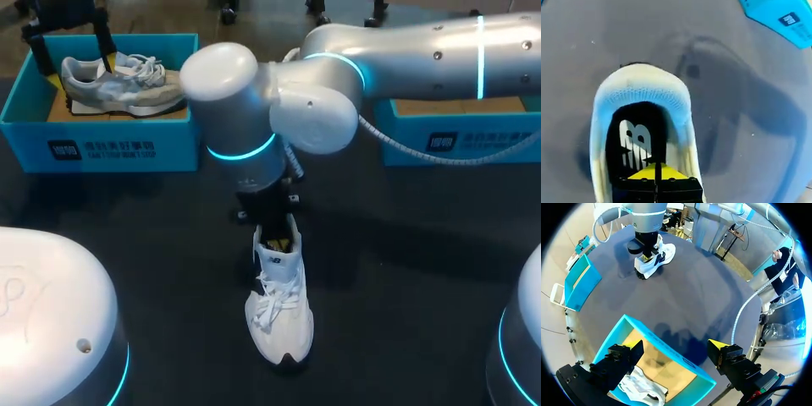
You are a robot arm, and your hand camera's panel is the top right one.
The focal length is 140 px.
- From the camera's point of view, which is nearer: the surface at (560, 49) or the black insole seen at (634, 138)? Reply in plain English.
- It looks like the black insole seen at (634, 138) is nearer.
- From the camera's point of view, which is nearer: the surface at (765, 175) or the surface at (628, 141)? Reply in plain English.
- It looks like the surface at (628, 141) is nearer.
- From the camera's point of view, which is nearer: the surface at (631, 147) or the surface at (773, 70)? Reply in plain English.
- It looks like the surface at (631, 147) is nearer.
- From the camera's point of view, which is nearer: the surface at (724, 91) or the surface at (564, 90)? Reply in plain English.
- It looks like the surface at (564, 90) is nearer.
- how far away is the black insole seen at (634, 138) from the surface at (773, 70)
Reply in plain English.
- Roughly 12.6 in.
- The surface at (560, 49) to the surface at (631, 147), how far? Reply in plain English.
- Roughly 6.3 in in a straight line.
